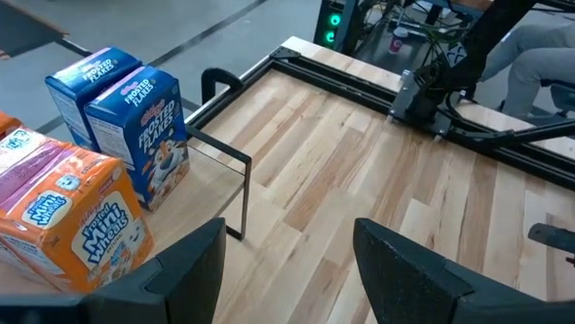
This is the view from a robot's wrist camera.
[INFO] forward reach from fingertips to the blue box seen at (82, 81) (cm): 17.7
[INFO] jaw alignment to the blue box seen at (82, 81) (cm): left 16.4 and up 4.2
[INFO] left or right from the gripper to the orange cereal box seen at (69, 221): left
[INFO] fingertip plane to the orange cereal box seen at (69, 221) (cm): 7.2
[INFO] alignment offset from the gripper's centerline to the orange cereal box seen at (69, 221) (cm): left 12.8 and down 3.3
